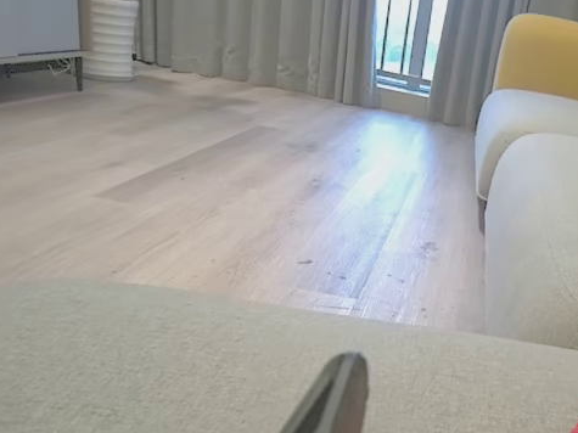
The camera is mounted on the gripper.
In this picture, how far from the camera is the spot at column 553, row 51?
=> The depth is 8.3ft.
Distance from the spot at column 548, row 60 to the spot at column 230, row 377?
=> Around 8.6ft, point to point.
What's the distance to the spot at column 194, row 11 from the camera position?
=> 12.7ft, roughly.
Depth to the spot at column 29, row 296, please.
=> Around 1.4ft.
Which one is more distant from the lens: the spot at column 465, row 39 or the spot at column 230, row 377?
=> That would be the spot at column 465, row 39.
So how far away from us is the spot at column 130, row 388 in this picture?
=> That's 1.0ft.
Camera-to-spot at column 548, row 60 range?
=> 8.3ft.
